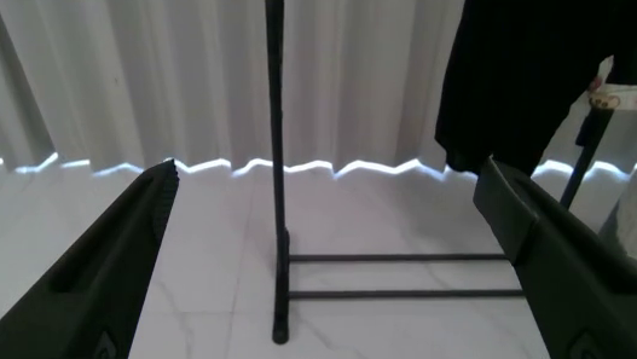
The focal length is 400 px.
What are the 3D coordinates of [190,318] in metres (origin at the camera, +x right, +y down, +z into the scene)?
(-0.334, 0.362, 0.990)

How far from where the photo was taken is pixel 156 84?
1.353 metres

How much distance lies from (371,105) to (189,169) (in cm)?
74.2

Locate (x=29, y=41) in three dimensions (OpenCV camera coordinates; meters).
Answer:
(-0.957, -0.458, 1.230)

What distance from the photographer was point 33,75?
4.253 ft

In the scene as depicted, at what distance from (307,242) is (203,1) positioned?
829 mm

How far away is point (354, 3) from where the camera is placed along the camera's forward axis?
125.9 cm

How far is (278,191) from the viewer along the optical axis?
3.039 feet

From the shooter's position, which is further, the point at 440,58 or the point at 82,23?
the point at 440,58

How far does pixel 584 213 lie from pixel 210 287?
51.39 inches

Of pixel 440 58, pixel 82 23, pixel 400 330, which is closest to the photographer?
pixel 400 330

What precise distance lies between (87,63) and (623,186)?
2.022m

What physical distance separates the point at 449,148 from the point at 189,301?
78.6 centimetres

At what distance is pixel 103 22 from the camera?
1196mm

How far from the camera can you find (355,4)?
1.262 m

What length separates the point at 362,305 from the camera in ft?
3.476

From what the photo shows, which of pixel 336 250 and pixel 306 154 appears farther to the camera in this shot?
pixel 306 154

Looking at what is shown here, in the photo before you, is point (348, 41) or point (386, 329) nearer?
point (386, 329)

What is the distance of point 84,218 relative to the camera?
1267 mm

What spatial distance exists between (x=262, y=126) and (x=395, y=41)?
1.825ft

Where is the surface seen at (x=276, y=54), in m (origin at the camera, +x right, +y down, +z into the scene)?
(-0.083, -0.240, 0.754)

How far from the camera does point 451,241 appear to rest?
1297 millimetres

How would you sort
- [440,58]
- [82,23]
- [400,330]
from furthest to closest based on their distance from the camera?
[440,58]
[82,23]
[400,330]
